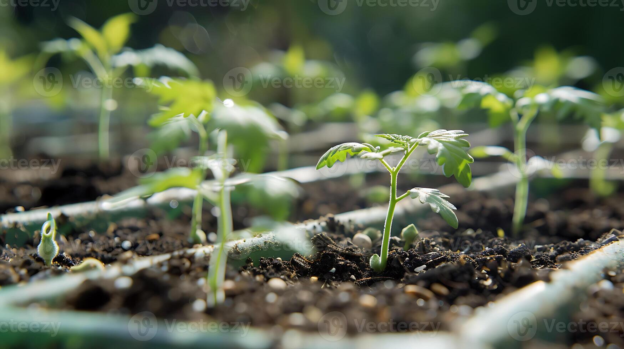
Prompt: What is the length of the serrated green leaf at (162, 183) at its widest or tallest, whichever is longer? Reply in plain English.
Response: around 32 millimeters

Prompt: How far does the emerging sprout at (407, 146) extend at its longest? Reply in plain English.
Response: I'd guess 61 millimeters.

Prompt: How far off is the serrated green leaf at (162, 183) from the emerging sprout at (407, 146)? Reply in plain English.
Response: Somewhere around 100 millimeters.

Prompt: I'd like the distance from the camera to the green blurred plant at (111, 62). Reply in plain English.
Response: I'd estimate 353 millimeters.

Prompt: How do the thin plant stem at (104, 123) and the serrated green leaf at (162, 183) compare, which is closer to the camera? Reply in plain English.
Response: The serrated green leaf, it seems.

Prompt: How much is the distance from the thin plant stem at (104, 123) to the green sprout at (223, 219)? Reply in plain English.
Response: ~240 millimeters

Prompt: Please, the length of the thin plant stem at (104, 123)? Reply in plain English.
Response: About 59 millimeters.

